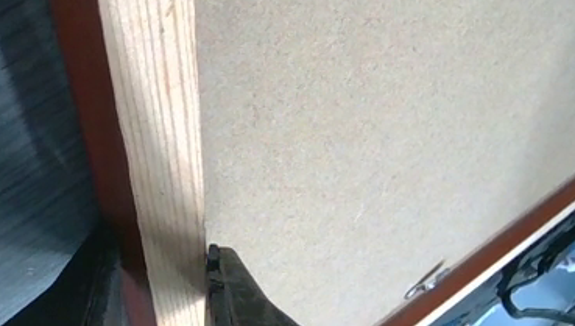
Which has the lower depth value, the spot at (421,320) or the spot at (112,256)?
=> spot at (112,256)
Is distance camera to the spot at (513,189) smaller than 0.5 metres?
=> yep
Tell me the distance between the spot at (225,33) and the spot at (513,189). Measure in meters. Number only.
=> 0.218
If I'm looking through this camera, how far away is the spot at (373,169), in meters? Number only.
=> 0.196
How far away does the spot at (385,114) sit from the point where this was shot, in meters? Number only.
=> 0.180
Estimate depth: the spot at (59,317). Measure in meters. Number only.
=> 0.091
